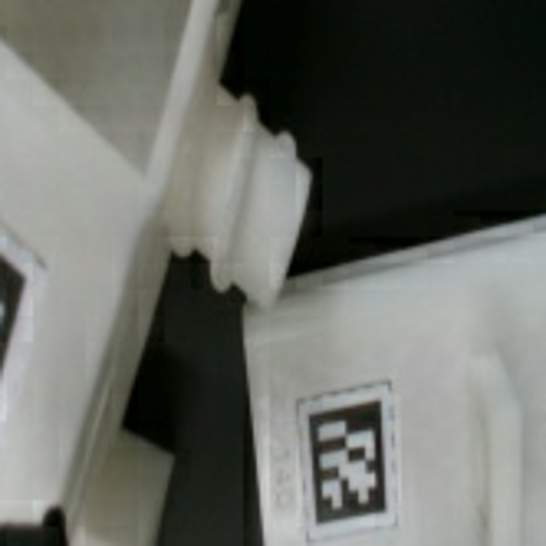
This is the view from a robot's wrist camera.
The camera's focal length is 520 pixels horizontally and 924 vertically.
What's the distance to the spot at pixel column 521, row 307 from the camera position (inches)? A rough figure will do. 5 inches.
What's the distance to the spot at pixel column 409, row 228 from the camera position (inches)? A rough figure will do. 6 inches.
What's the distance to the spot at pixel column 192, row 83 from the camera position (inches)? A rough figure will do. 4 inches.
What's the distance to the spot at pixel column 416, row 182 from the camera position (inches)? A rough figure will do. 6 inches.
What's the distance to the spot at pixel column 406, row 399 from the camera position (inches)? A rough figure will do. 6 inches.
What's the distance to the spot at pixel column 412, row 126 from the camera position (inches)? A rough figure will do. 5 inches.
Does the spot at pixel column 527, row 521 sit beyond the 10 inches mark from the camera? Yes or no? No.
